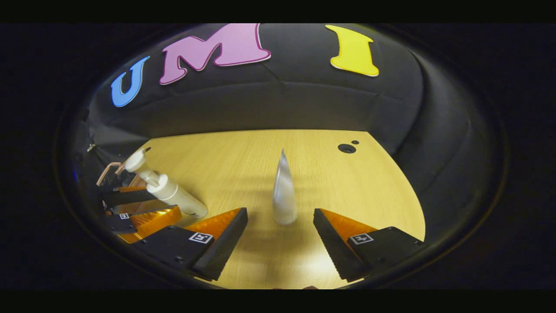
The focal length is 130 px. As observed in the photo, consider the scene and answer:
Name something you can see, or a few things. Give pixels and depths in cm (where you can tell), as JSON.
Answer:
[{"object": "table", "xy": [330, 191], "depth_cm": 24.8}, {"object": "tube", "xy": [284, 195]}, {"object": "pump bottle", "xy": [167, 191]}]

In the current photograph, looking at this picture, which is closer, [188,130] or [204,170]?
[204,170]

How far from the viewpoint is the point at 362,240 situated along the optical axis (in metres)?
0.061

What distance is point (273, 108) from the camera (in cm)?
38.8

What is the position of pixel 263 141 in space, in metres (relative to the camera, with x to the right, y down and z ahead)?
(-0.045, -0.086, 0.392)

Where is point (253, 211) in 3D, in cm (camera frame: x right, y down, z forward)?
(-4.4, 9.2, 22.1)

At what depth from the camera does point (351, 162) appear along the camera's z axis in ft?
1.018

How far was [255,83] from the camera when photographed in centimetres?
30.4

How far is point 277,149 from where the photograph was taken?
36.0cm

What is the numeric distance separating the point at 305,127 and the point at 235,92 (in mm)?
285

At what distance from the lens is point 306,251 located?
160 millimetres

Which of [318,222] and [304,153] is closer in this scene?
[318,222]

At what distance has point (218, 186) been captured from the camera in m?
0.268

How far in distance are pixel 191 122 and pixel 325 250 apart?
0.628m

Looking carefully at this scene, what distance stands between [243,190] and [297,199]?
0.366 feet

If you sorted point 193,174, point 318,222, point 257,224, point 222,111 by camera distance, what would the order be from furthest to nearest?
point 222,111 > point 193,174 > point 257,224 > point 318,222

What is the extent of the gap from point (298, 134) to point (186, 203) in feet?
1.270

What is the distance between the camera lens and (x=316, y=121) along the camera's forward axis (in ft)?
1.414
